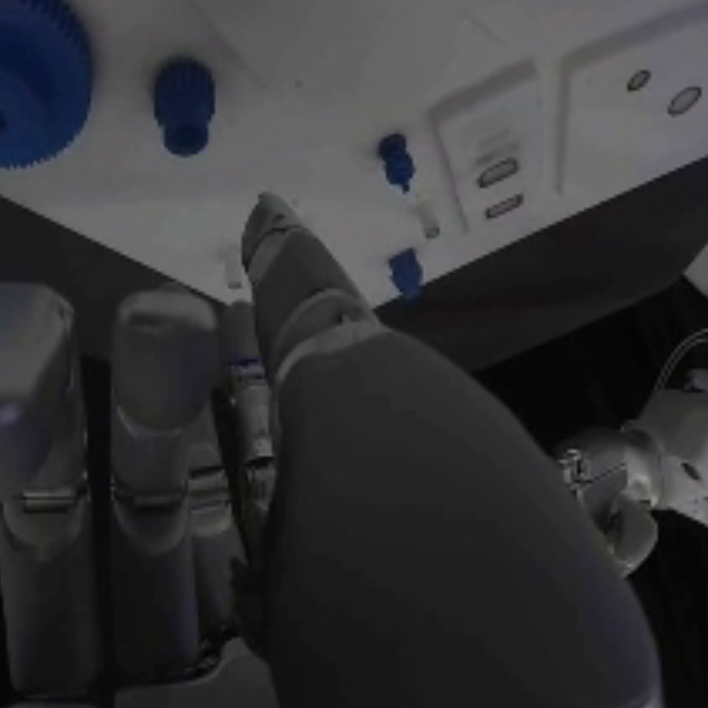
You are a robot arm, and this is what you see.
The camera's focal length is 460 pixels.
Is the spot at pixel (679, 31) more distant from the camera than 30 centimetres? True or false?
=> False
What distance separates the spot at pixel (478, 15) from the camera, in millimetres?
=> Around 149 millimetres
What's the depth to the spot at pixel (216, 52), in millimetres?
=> Around 136 millimetres
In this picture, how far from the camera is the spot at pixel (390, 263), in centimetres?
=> Around 30.4 centimetres
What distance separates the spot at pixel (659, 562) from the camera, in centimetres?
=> Around 94.6 centimetres
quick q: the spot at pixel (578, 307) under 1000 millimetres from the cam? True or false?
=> True
